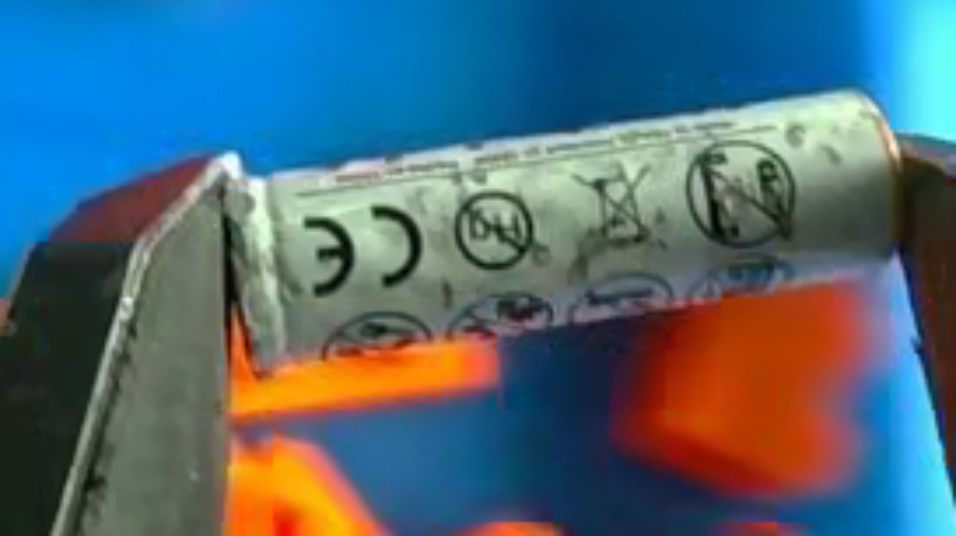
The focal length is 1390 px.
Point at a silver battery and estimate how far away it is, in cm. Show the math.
Position in the image: (492, 236)
Endpoints: (554, 139), (581, 319)
Size in the image = √((581 - 554)² + (319 - 139)²) = 182 px
Physical size ≈ 1.4 cm
Distance from the camera = focal length · physical size / size in the image = 1390 · 1.4 / 182 = 10.7 cm
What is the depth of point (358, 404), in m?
0.159
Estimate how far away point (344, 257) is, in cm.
10.1
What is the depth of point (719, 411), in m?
0.161
